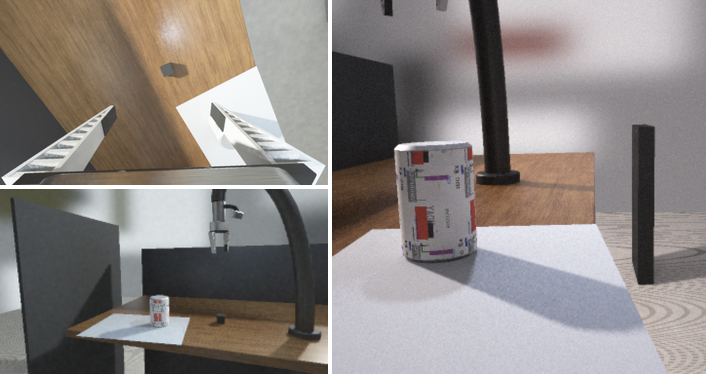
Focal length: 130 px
<question>Pick the nearer of the surface at (176, 150) and the block at (166, 70).</question>
<answer>the block at (166, 70)</answer>
<question>How far off is the surface at (4, 144) from the block at (166, 70)? Round it.</question>
<answer>47 centimeters</answer>
<question>distance from camera to the surface at (25, 96)? Round it.</question>
<answer>41 centimeters</answer>
<question>how far away is the surface at (265, 24) from the camera in this shot
Round it.</question>
<answer>113 centimeters</answer>
